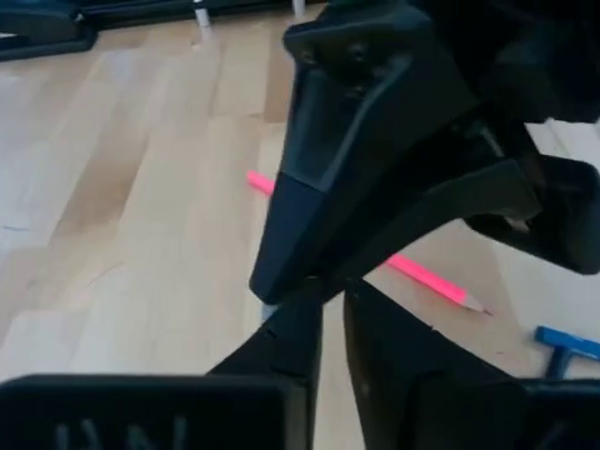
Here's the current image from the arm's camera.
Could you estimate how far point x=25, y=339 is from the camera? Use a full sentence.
The range from the camera to point x=25, y=339 is 0.227m.
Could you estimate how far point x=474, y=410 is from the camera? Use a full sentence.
The range from the camera to point x=474, y=410 is 0.040m.
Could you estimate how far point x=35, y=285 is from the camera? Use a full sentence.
The range from the camera to point x=35, y=285 is 0.250m.
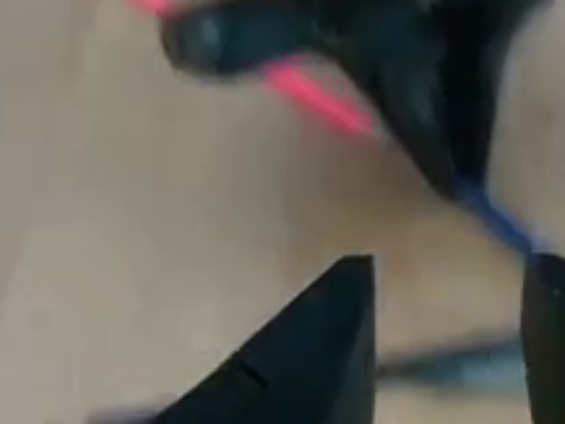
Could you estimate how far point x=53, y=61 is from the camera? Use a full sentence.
The range from the camera to point x=53, y=61 is 0.383m.
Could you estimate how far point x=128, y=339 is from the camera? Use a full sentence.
The range from the camera to point x=128, y=339 is 0.291m.
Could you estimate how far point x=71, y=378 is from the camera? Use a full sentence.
The range from the camera to point x=71, y=378 is 0.282m.
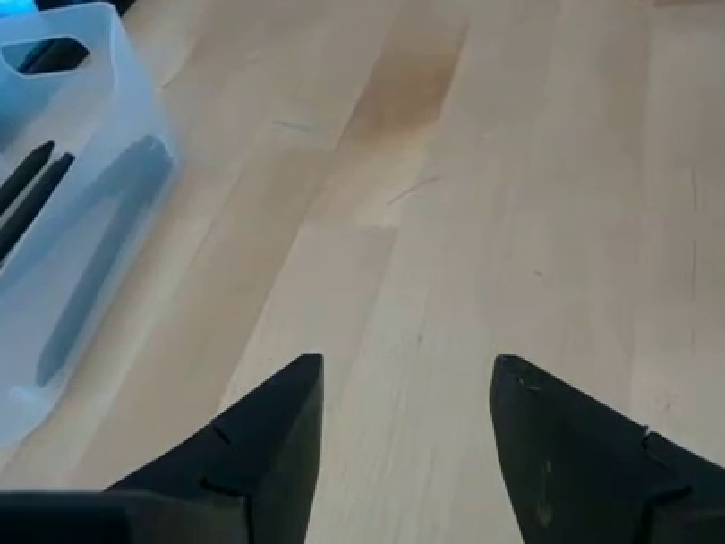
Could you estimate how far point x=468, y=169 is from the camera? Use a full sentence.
The range from the camera to point x=468, y=169 is 0.261m.
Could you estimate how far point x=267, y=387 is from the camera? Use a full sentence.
The range from the camera to point x=267, y=387 is 0.089m.
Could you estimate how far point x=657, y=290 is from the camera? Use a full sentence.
The range from the camera to point x=657, y=290 is 0.202m.
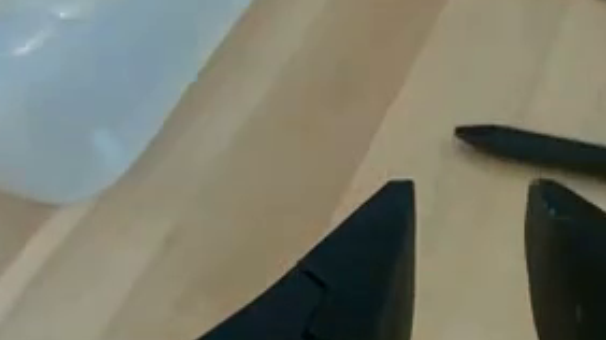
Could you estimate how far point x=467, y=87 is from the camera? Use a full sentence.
The range from the camera to point x=467, y=87 is 0.241m.
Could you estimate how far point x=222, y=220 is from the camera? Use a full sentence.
The range from the camera to point x=222, y=220 is 0.232m.
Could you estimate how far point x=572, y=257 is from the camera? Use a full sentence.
The range from the camera to point x=572, y=257 is 0.078m.
